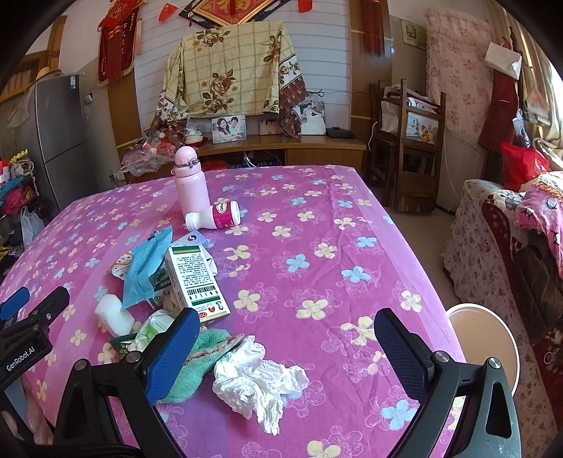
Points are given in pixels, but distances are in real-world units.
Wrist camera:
<question>Distance between the spot at (446, 128) and the spot at (191, 122) please</question>
<answer>186.7 cm</answer>
<question>Please give distance of the spot at (380, 315) from the spot at (232, 142).</question>
<answer>156.0 cm</answer>
<question>Which of the spot at (225, 82) or the spot at (121, 223) is the shorter distance from the camera?</question>
<answer>the spot at (121, 223)</answer>
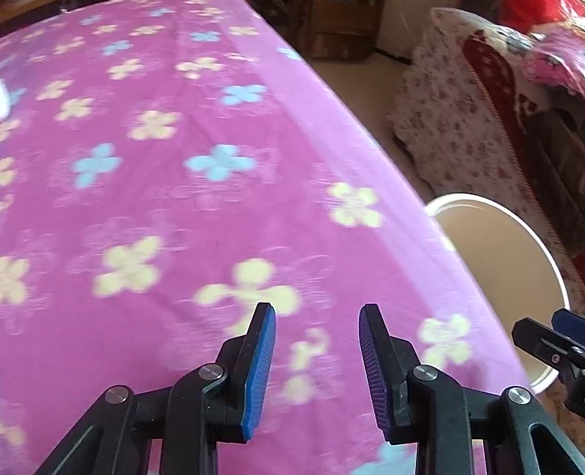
<question>Distance between the spot at (503, 351) and the spot at (523, 138) please</question>
<answer>54.2 cm</answer>
<question>Please give distance of the spot at (174, 307) from the spot at (292, 235).</question>
<answer>8.0 cm</answer>
<question>Which of the spot at (503, 351) or the spot at (268, 0) is the shorter distance from the camera?</question>
<answer>the spot at (503, 351)</answer>
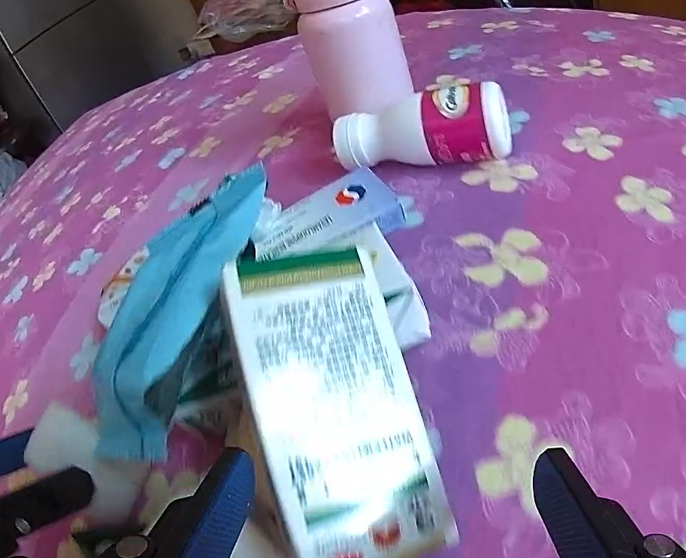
<question>Distance between the spot at (196, 137) and the spot at (575, 331) please</question>
<answer>44.5 cm</answer>
<question>Please give distance of the spot at (561, 106) from the spot at (473, 245).</question>
<answer>16.6 cm</answer>
<question>Which of the spot at (561, 106) or the spot at (196, 137) is the shorter distance from the camera?</question>
<answer>the spot at (561, 106)</answer>
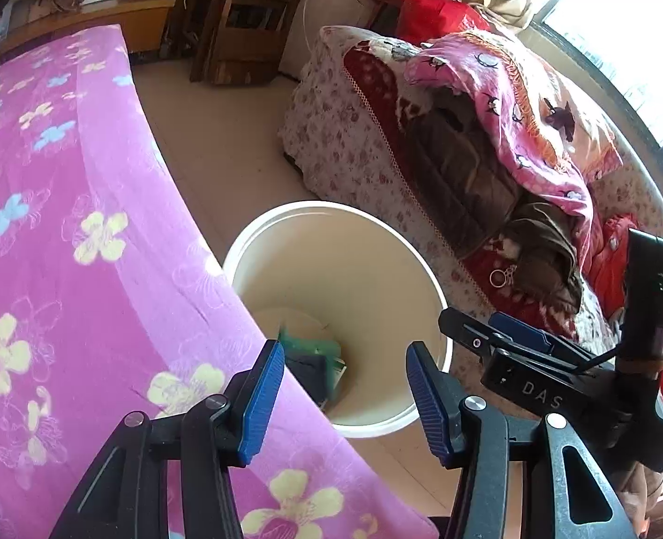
<question>Distance between the spot at (138, 416) and the spot at (259, 322) please</question>
<answer>43.4 cm</answer>
<question>Please give distance of the spot at (220, 436) from the spot at (116, 383).</question>
<answer>7.6 cm</answer>
<question>Which of the spot at (279, 165) or the spot at (220, 436) is the shorter distance from the camera?</question>
<answer>the spot at (220, 436)</answer>
